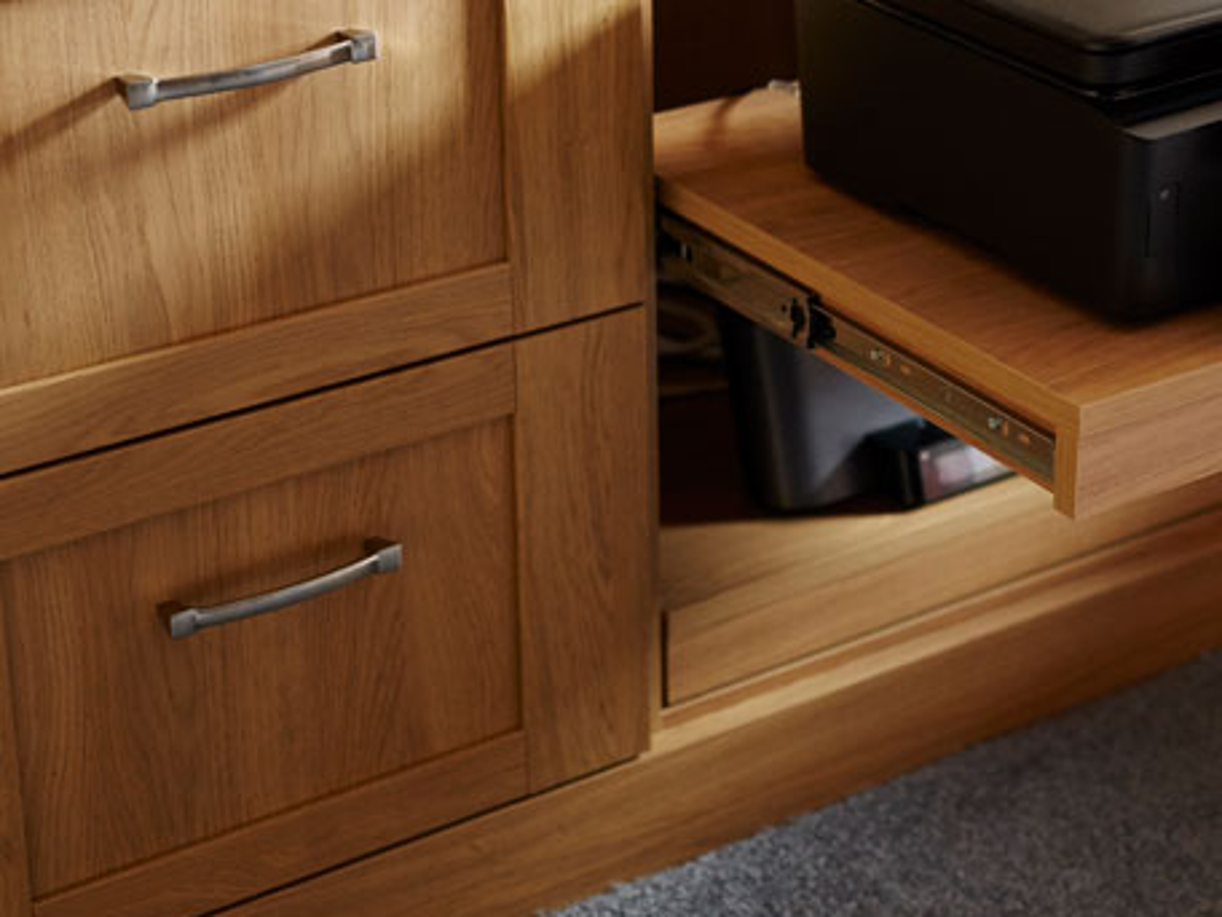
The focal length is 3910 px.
The metal drawer handle at (250, 73) from point (708, 234), distance (meters)? Round it.
0.3 m
Quick check: how far is point (1207, 30) from point (266, 12) (meters)? Round it.
0.5 m
How far is point (708, 234) from where the picture was taken (meters)? Round it.
2.5 m
So how far away from us is the metal drawer handle at (250, 73) in this picture (meters)? Round it.
2.2 m
